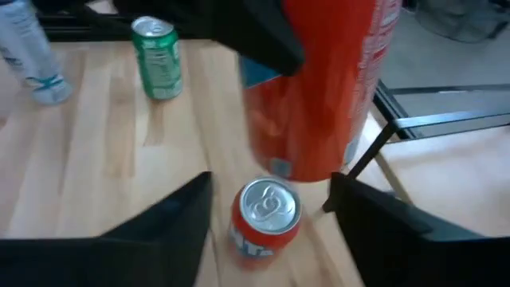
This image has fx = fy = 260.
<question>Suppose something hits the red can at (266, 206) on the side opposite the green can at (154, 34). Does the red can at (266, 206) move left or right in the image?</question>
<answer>Left.</answer>
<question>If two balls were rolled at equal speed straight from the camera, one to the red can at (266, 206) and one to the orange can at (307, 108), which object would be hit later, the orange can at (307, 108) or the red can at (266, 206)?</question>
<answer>The red can.</answer>
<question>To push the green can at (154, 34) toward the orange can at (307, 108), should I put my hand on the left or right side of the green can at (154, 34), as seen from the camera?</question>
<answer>Left.</answer>
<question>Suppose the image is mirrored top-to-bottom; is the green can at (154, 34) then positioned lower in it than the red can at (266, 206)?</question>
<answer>Yes.</answer>
